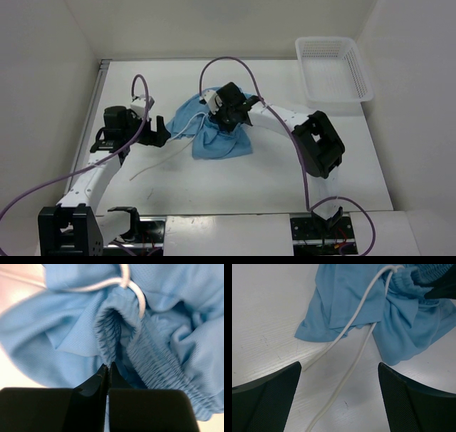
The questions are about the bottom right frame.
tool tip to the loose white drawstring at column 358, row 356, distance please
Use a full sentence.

The separation between the fingertips and the loose white drawstring at column 358, row 356 measures 12 centimeters.

